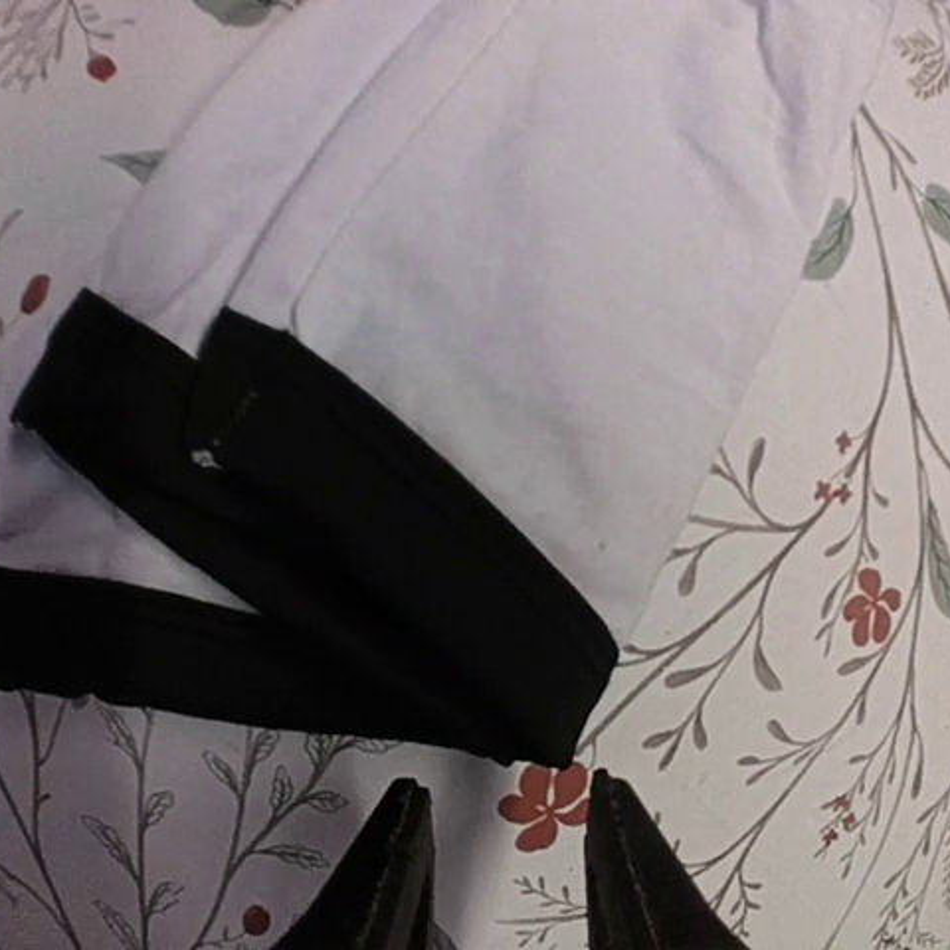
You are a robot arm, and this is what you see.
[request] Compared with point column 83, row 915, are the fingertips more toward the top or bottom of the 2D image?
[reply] Top.
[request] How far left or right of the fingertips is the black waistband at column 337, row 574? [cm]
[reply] Left by 2.6 cm.
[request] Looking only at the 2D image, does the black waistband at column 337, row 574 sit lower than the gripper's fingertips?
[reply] No.
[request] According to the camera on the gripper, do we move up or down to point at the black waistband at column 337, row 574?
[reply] Up.
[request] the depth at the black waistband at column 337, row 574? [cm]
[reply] 9.6 cm.
